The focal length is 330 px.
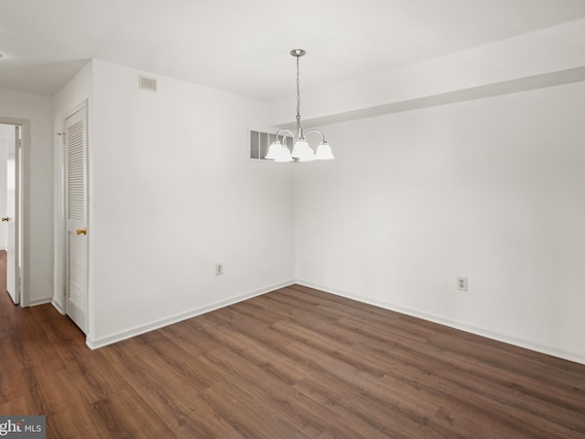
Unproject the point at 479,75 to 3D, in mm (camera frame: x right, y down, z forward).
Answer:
(1542, -1183, 2643)

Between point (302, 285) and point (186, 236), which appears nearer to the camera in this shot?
point (186, 236)

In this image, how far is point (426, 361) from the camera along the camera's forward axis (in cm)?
260

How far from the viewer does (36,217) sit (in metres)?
4.00

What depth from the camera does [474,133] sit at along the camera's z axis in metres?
3.04

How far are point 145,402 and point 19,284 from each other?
9.87ft

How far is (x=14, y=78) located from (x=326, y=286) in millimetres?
4128

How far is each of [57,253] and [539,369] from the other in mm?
4929

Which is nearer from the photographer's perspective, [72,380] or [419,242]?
[72,380]

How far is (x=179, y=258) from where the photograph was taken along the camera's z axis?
352 cm

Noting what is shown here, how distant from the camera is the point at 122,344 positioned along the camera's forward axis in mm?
2981

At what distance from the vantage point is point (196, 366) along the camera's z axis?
8.49 ft

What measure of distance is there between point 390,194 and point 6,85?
14.2 feet

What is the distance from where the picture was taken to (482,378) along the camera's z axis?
7.67 ft

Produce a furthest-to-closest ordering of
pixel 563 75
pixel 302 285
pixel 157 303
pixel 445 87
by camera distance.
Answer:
pixel 302 285 > pixel 157 303 > pixel 445 87 > pixel 563 75

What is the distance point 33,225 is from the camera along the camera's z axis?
3978 millimetres

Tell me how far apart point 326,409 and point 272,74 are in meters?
2.96

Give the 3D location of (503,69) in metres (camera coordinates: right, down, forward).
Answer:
(1.66, -1.18, 2.53)

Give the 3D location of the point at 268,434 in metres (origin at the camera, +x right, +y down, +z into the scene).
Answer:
(-0.13, 1.21, 1.85)

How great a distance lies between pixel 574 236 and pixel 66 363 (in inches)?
165

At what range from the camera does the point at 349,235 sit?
4.14 meters

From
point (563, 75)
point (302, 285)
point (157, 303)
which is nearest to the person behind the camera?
point (563, 75)

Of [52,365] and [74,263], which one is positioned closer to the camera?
[52,365]
